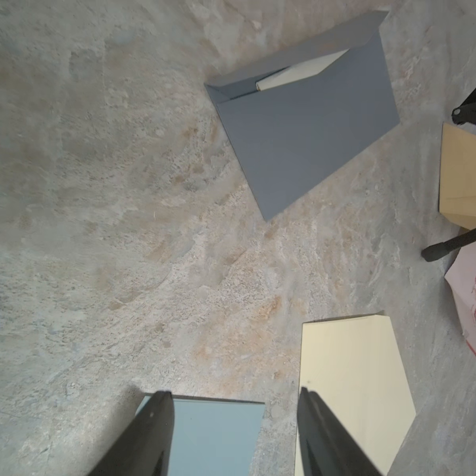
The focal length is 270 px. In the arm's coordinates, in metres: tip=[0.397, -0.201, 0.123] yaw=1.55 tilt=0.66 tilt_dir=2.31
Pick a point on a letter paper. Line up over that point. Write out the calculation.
Letter paper: at (299, 71)
Spot straight below the gripper: (161, 322)
Gap right in the picture ≈ 0.115 m
Gap up in the picture ≈ 0.190 m
Picture right, in the arm's axes = (cos(yaw), sin(yaw)) = (cos(1.55), sin(1.55)) = (0.021, 1.000)
Picture up, in the arm's axes = (-sin(yaw), cos(yaw)) = (-1.000, 0.021)
Move = gap right × picture right + gap up × picture up = 0.115 × (0.021, 1.000) + 0.190 × (-1.000, 0.021) = (-0.188, 0.119) m
Target = tip + move = (0.397, -0.201) + (-0.188, 0.119) = (0.209, -0.082) m
Length of the move = √((-0.188)² + 0.119²) = 0.222 m
Already lined up (within 0.02 m)? 0.222 ≥ 0.02, so no
